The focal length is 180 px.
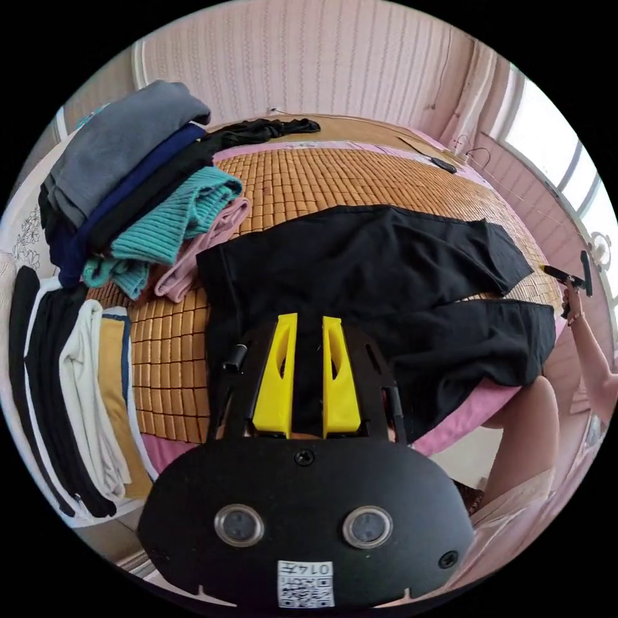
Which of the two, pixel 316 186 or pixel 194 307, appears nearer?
pixel 194 307

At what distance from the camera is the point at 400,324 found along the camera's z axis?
0.26 m

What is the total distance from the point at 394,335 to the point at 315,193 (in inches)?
15.61

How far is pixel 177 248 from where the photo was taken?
194mm

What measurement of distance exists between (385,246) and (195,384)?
398 millimetres

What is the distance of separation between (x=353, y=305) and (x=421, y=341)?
4.77 inches

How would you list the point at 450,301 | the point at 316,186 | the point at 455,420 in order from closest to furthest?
the point at 455,420 < the point at 450,301 < the point at 316,186

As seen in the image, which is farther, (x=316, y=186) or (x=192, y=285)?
(x=316, y=186)

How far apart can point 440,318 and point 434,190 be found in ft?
1.91

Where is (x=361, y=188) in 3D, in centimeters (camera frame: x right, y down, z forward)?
(14.2, -36.3, 43.6)

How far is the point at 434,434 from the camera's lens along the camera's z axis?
0.709 ft

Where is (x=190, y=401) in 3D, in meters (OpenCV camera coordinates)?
(-0.184, 0.130, 0.220)

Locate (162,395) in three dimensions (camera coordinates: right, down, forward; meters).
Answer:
(-0.248, 0.133, 0.222)

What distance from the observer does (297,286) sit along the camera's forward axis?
0.862 feet

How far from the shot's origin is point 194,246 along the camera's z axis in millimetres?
275

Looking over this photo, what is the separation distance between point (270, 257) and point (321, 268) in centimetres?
8.3

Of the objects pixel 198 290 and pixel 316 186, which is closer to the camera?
pixel 198 290

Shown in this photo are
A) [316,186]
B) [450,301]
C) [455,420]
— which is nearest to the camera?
[455,420]

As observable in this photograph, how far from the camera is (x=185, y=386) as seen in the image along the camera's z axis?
22.8 cm

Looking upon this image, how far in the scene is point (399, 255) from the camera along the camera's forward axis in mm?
305

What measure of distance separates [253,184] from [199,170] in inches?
10.15

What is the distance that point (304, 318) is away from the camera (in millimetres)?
255

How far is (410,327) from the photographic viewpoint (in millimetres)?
252
